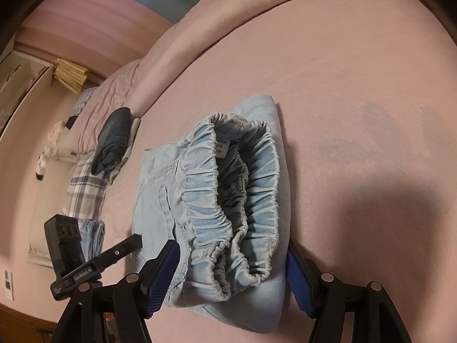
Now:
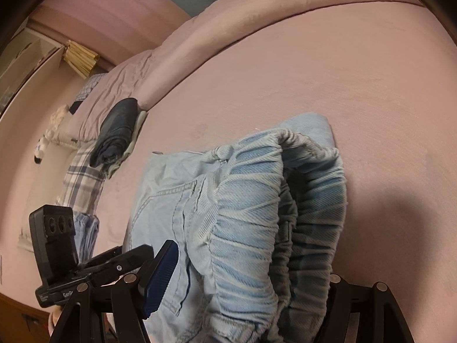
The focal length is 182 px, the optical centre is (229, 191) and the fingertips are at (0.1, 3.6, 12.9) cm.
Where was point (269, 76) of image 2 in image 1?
[237, 71]
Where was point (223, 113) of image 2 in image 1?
[202, 109]
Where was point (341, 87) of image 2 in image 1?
[289, 70]
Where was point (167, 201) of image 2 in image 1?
[155, 183]
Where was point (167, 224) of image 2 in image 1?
[155, 200]
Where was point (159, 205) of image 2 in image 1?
[150, 188]
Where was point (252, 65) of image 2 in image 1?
[225, 64]
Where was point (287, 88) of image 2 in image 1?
[249, 79]
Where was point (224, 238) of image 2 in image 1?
[191, 188]
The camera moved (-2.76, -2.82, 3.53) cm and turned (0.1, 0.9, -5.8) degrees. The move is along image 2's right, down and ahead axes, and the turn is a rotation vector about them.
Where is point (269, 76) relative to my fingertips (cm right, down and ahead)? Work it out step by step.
In image 1: (237, 71)
Lens distortion: too large to triangulate
Estimated depth ≈ 19.9 cm
Right of the camera ≈ 5.2 cm
Down from the camera ≈ -15.2 cm
Offset = (right, down, depth) − fingertips = (5.2, -15.2, 19.9) − (0.1, 3.6, 12.9) = (5.1, -18.8, 7.0) cm
Would closing now pinch that exact spot? no
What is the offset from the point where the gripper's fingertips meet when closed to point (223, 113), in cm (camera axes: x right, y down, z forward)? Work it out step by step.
In image 1: (202, 109)
Lens distortion: too large to triangulate
Estimated depth ≈ 22.8 cm
Right of the camera ≈ -0.8 cm
Down from the camera ≈ -10.4 cm
Offset = (right, down, depth) − fingertips = (-0.8, -10.4, 22.8) − (0.1, 3.6, 12.9) = (-0.9, -14.0, 9.9) cm
Would closing now pinch that exact spot? no
